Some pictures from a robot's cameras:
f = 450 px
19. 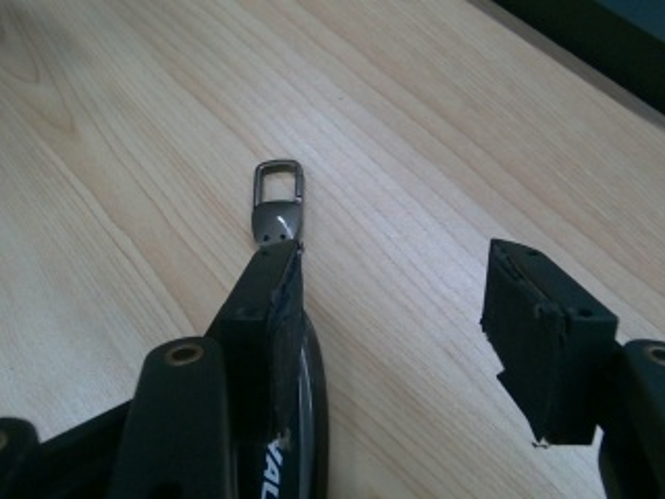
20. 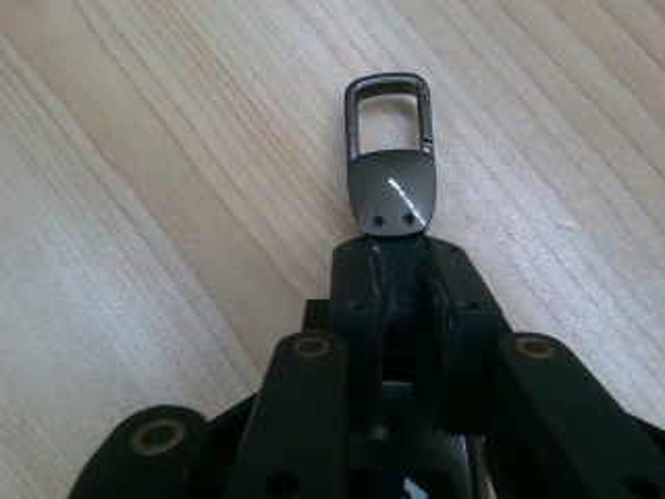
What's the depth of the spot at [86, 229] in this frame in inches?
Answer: 4.9 inches
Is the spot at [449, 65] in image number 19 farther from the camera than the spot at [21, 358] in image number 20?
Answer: yep
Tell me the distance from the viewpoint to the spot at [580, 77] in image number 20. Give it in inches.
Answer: 4.6 inches
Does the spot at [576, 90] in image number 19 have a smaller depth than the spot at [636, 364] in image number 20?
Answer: nope
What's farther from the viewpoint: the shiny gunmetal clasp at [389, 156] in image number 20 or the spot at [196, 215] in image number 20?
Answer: the spot at [196, 215] in image number 20
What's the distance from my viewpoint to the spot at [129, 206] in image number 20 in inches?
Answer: 4.9 inches
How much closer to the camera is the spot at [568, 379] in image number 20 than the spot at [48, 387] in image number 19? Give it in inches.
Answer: 4.7 inches
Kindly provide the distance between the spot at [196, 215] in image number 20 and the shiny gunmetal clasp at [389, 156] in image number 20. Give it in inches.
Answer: 2.3 inches
